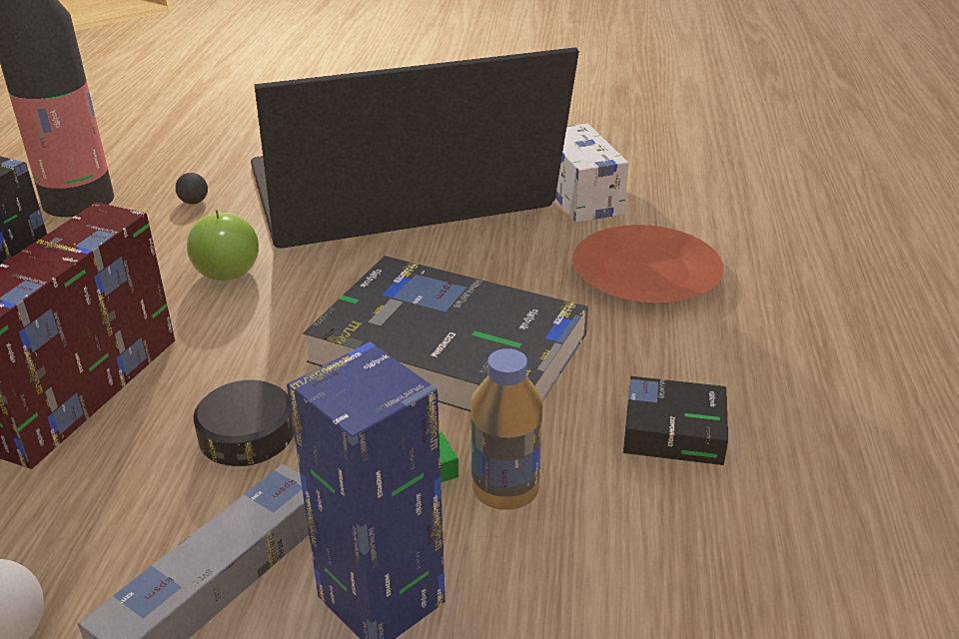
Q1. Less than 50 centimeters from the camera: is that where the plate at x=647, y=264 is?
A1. Nope.

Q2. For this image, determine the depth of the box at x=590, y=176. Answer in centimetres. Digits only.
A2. 117.3

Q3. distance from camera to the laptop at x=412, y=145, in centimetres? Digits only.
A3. 110.0

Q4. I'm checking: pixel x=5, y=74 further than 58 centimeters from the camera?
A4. Yep.

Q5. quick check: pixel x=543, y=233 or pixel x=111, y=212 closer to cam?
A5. pixel x=111, y=212

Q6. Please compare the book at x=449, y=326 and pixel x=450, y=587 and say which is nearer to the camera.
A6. pixel x=450, y=587

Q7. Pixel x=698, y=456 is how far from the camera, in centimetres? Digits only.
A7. 84.9

